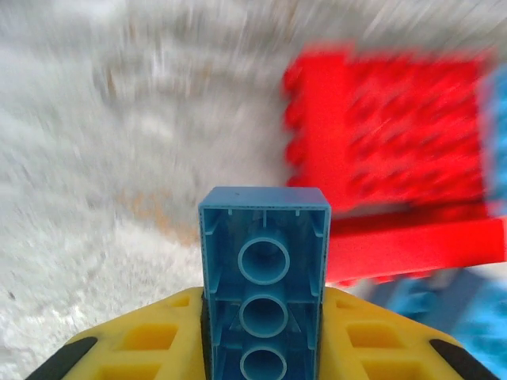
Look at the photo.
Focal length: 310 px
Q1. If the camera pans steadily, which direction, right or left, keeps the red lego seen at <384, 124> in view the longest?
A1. right

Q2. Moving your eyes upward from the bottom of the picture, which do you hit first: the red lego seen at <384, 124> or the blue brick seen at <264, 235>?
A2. the blue brick

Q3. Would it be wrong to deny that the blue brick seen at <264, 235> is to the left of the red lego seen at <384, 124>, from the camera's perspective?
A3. yes

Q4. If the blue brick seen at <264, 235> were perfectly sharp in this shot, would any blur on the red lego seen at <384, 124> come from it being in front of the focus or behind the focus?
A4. behind the focus

